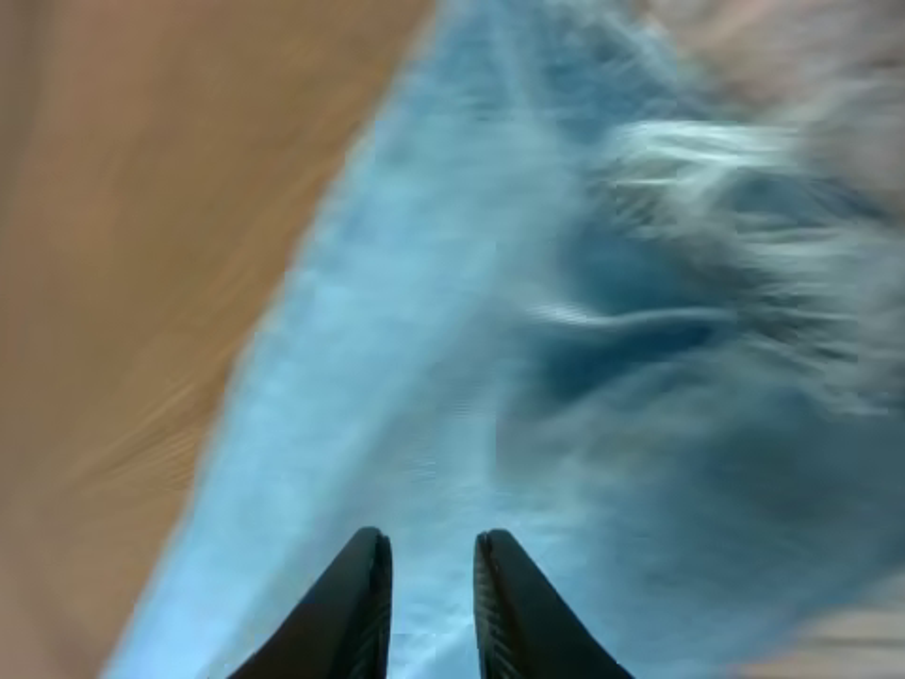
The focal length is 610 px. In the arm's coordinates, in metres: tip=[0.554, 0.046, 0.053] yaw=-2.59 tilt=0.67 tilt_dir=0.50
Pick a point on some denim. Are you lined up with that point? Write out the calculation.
Denim: pixel (442, 415)
Spot straight below the gripper: (588, 416)
Offset right in the image: about -0.042 m
Offset up in the image: about -0.014 m
Image right, in the arm's axes = (cos(yaw), sin(yaw)) = (cos(-2.59), sin(-2.59)) = (-0.852, -0.524)
Image up, in the arm's axes = (-sin(yaw), cos(yaw)) = (0.524, -0.852)
Move = offset right * image right + offset up * image up = -0.042 * (-0.852, -0.524) + (-0.014) * (0.524, -0.852) = (0.028, 0.034) m
New position = tip + move = (0.554, 0.046) + (0.028, 0.034) = (0.582, 0.080) m
Length of the move = sqrt(0.028^2 + 0.034^2) = 0.044 m
Lined up (within 0.02 m)? 0.044 >= 0.02, so no
